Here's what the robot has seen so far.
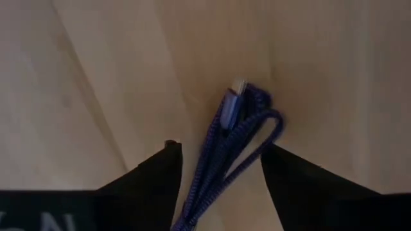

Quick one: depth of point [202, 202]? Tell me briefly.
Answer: The z-distance from the camera to point [202, 202] is 12.7 cm.
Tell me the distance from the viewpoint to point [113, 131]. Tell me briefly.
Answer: The distance from the camera to point [113, 131] is 12.2 cm.
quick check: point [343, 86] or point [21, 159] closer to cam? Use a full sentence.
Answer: Of point [343, 86] and point [21, 159], nearest the camera position is point [343, 86].
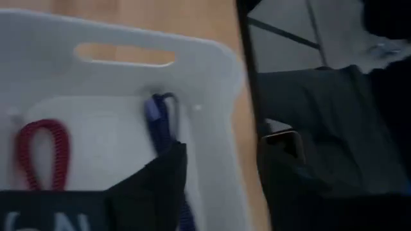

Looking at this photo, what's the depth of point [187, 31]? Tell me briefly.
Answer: The distance between the lens and point [187, 31] is 27.2 cm.
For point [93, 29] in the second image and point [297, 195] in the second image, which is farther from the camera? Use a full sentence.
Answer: When point [93, 29] in the second image and point [297, 195] in the second image are compared by camera distance, the farther is point [93, 29] in the second image.
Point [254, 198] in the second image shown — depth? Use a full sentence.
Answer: Point [254, 198] in the second image shown lies at roughly 23.5 cm from the camera.
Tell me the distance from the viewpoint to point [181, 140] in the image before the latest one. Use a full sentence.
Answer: From where the picture was taken, point [181, 140] in the image before the latest one is about 12.3 cm away.
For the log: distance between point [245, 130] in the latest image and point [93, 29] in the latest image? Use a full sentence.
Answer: Measured point to point, point [245, 130] in the latest image and point [93, 29] in the latest image are 19.3 cm apart.
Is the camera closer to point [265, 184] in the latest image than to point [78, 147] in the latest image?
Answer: Yes.
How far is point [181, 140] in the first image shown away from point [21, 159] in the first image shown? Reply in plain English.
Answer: Straight-line distance, point [181, 140] in the first image shown to point [21, 159] in the first image shown: 10.4 cm.
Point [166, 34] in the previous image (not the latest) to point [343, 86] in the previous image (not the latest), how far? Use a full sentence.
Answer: The 3D distance between point [166, 34] in the previous image (not the latest) and point [343, 86] in the previous image (not the latest) comes to 9.5 cm.
